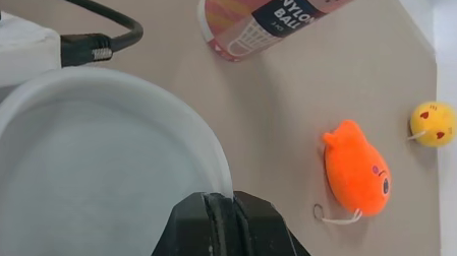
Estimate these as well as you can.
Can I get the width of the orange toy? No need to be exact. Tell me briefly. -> About 0.06 metres.
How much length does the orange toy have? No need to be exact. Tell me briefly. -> Around 0.09 metres, longest side.
